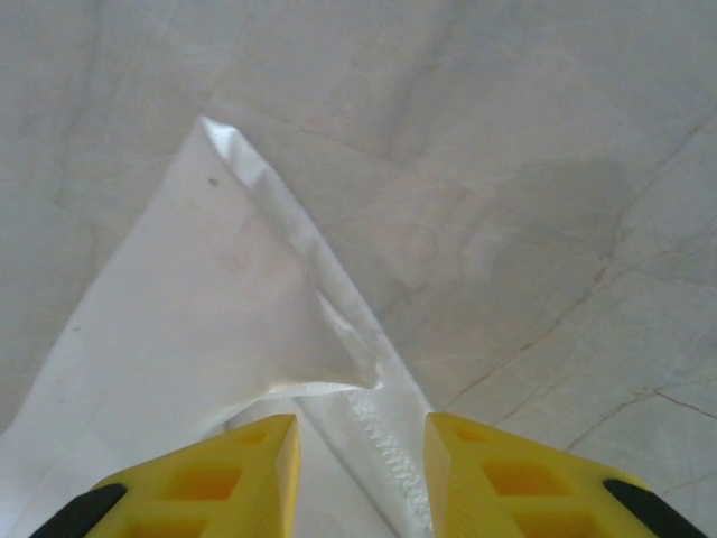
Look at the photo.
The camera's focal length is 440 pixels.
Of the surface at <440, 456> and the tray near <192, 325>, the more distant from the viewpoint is the tray near <192, 325>.
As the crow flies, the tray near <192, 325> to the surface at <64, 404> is 0.084 meters.
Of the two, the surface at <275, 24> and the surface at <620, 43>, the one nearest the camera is the surface at <620, 43>.
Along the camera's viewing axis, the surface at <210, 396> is 0.149 meters out.
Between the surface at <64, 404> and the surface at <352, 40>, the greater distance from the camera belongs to the surface at <64, 404>.
